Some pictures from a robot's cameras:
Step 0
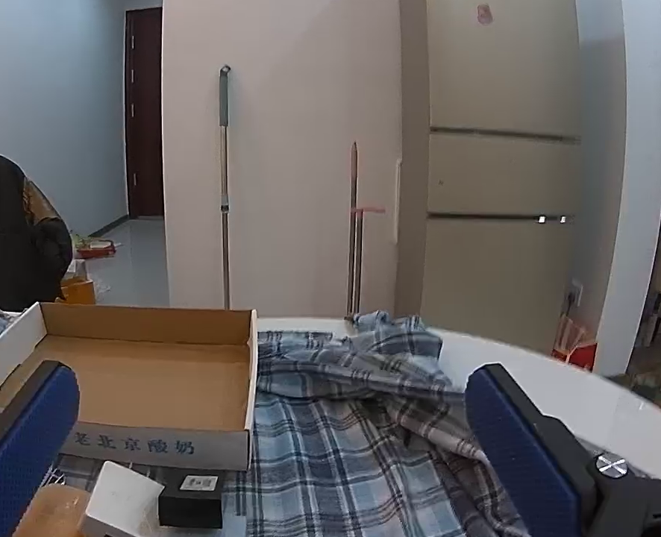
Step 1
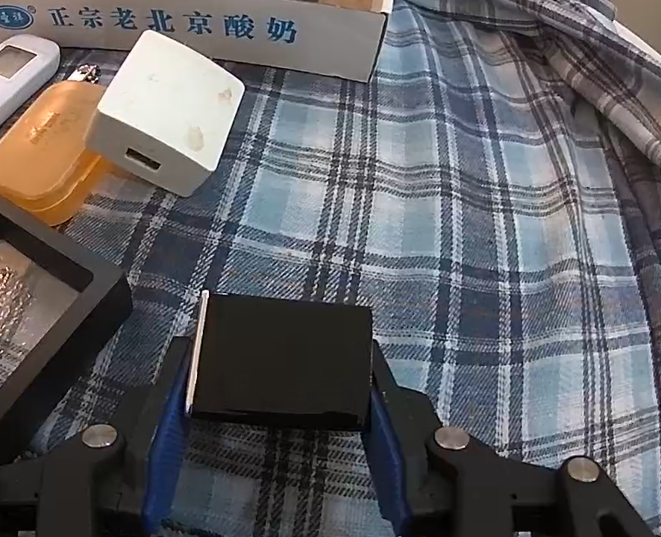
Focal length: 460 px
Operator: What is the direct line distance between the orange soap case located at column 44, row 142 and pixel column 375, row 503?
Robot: 15.9 centimeters.
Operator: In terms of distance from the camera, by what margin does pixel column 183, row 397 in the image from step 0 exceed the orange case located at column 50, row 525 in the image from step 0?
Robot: 17.3 centimeters.
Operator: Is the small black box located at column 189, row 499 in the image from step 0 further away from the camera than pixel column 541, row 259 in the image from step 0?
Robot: No.
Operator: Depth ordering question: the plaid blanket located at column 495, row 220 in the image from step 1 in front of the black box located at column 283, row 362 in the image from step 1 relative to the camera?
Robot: No.
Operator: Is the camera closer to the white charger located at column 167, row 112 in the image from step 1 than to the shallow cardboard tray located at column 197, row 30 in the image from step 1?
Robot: Yes.
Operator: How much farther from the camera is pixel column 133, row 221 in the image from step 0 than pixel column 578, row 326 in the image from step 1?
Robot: 405.4 centimeters.
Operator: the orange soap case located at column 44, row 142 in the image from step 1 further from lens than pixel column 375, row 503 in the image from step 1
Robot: Yes.
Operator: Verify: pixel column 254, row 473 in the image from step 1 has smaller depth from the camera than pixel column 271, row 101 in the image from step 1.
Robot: Yes.
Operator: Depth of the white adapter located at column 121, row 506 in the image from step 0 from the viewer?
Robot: 21.0 centimeters.
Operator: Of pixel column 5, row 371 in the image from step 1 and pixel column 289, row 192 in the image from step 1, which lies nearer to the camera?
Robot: Pixel column 5, row 371 in the image from step 1.
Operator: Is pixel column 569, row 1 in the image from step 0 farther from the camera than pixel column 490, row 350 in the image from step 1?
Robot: Yes.
